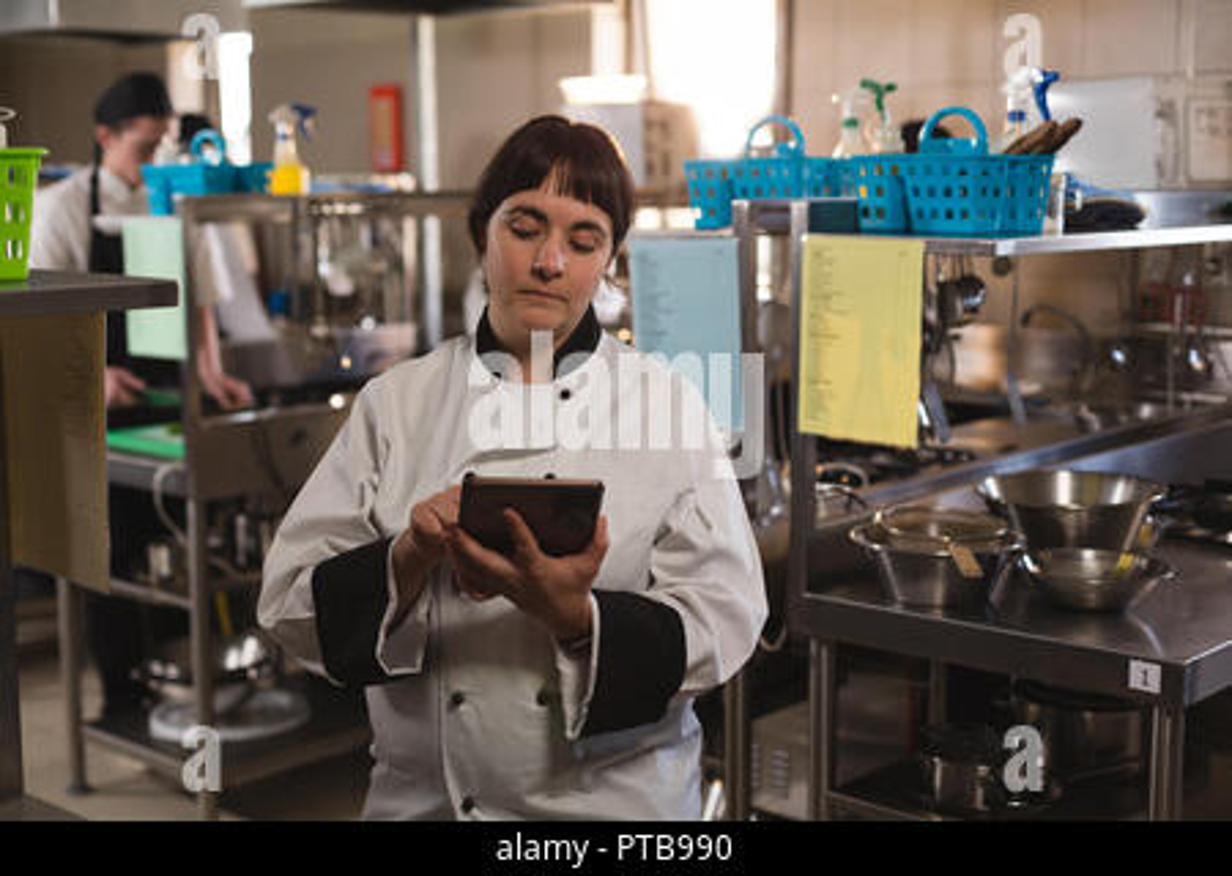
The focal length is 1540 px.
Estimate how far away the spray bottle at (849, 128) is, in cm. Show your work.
Edges: (848, 90), (849, 157)
True size ≈ 12.1 cm
Size in the image = √((849 - 848)² + (157 - 90)²) = 67 px
Depth = focal length · true size / size in the image = 1540 · 12.1 / 67 = 278.1 cm
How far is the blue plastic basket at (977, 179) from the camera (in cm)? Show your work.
Edges: (900, 171), (1052, 171)
True size ≈ 22.4 cm
Size in the image = 1052 - 900 = 152 px
Depth = focal length · true size / size in the image = 1540 · 22.4 / 152 = 226.9 cm
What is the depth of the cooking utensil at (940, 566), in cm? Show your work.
Edges: (849, 540), (1009, 562)
True size ≈ 24.1 cm
Size in the image = √((1009 - 849)² + (562 - 540)²) = 162 px
Depth = focal length · true size / size in the image = 1540 · 24.1 / 162 = 229.1 cm
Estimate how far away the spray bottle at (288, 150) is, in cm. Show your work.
Edges: (292, 104), (291, 196)
True size ≈ 21.1 cm
Size in the image = √((292 - 291)² + (196 - 104)²) = 92 px
Depth = focal length · true size / size in the image = 1540 · 21.1 / 92 = 353.2 cm
